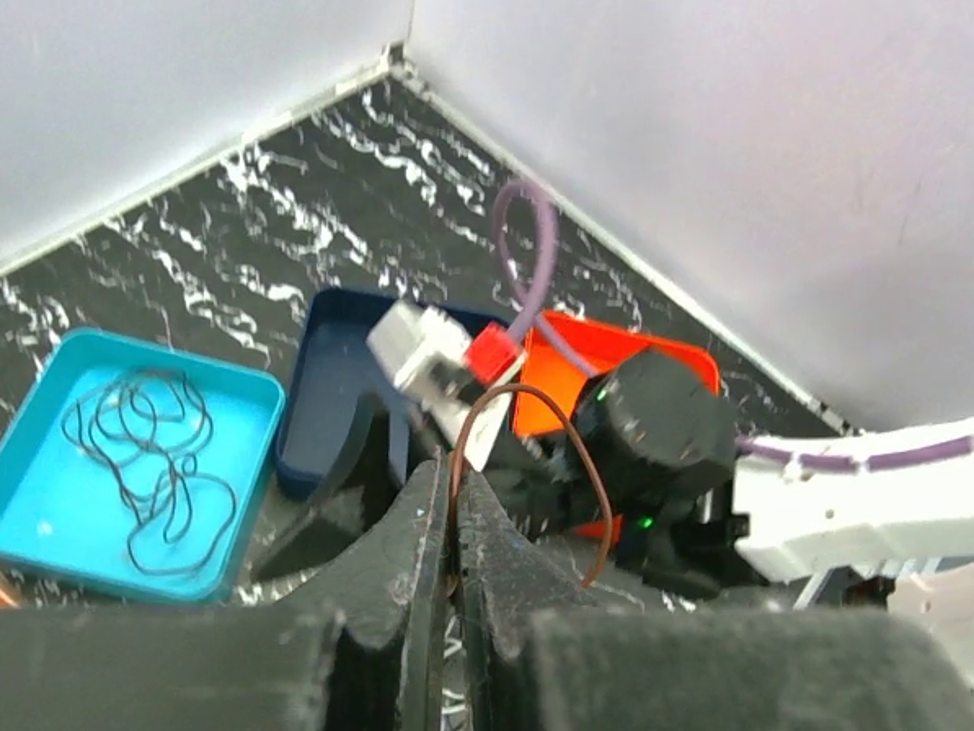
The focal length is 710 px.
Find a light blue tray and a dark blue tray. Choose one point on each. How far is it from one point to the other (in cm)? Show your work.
Light blue tray: at (49, 521), depth ≈ 53.9 cm
Dark blue tray: at (338, 374), depth ≈ 65.0 cm
Gap across the image ≈ 23.4 cm
Depth gap = 65.0 − 53.9 = 11.1 cm
Distance = √(gap across the image² + depth gap²) = √(23.4² + 11.1²) = 25.9 cm
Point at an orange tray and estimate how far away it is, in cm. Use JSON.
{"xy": [606, 345], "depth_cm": 69.0}
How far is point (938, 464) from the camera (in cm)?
30.4
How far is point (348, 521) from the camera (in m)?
0.370
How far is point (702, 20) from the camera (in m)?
0.624
